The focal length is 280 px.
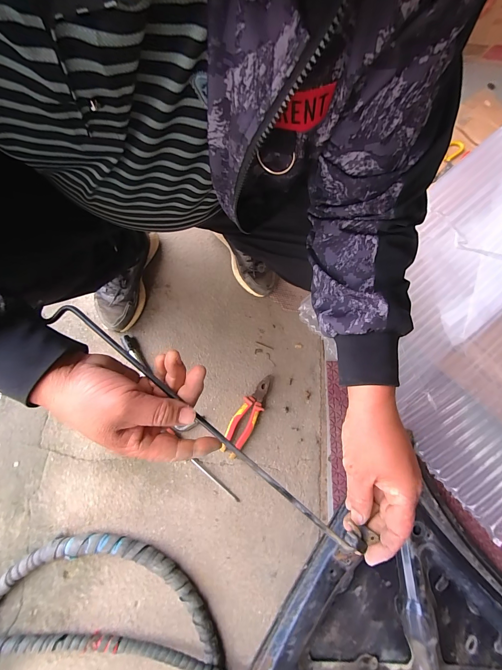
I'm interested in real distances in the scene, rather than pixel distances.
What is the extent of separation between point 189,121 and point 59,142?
10.8cm

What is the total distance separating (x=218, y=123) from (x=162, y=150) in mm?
77

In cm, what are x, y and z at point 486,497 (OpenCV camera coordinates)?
(48.6, 33.4, 56.6)

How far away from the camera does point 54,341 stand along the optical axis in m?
0.264

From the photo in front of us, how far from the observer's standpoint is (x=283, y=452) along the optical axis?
691mm

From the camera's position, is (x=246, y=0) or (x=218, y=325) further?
(x=218, y=325)

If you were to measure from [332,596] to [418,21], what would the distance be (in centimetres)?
76.3

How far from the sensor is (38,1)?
14.3cm

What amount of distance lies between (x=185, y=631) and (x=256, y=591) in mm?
159

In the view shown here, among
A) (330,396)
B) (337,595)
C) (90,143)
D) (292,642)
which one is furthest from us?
(330,396)

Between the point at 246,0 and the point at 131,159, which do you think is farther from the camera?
the point at 131,159

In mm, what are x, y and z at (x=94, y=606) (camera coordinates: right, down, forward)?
(-312, 543, 566)

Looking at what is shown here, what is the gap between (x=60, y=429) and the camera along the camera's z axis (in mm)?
668

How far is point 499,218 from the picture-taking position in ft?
2.526

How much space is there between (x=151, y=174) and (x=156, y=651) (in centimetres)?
81.6

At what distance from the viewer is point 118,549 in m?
0.572

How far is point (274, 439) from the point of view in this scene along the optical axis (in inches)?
27.46

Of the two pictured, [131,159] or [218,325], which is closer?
[131,159]

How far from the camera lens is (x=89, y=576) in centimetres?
58.1

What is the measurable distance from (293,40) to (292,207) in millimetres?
272

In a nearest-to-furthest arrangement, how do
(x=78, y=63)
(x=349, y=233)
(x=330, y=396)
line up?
1. (x=78, y=63)
2. (x=349, y=233)
3. (x=330, y=396)

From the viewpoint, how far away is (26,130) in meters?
0.221

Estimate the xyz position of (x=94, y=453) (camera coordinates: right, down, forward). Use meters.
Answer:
(-0.361, 0.275, 0.659)
